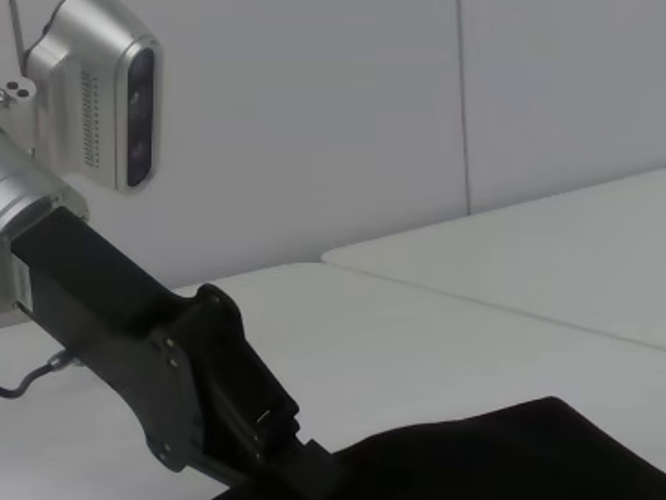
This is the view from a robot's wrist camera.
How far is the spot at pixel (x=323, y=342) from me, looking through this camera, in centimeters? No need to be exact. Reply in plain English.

From the lens, the spot at pixel (x=323, y=342) is about 69 centimeters away.

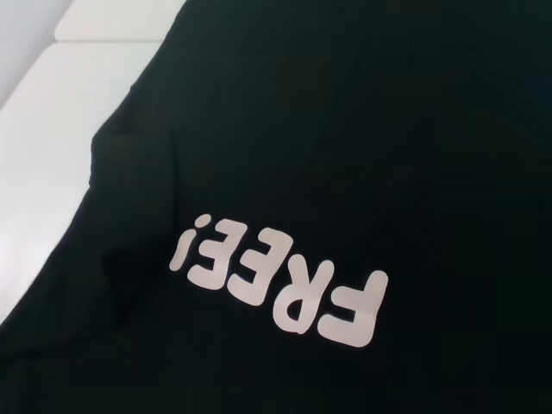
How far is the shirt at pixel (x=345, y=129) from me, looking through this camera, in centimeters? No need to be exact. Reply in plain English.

From the lens, the shirt at pixel (x=345, y=129) is about 38 centimeters away.

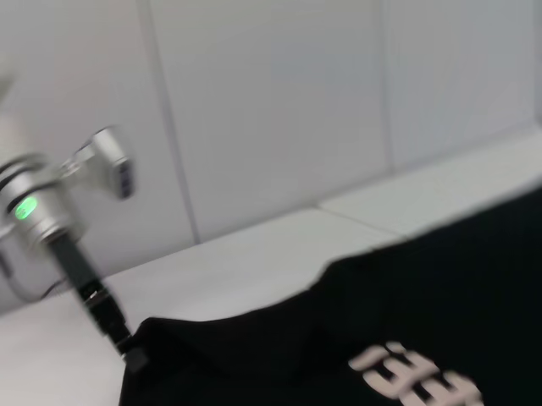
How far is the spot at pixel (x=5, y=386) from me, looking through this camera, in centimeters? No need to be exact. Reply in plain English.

From the lens, the spot at pixel (x=5, y=386) is about 54 centimeters away.

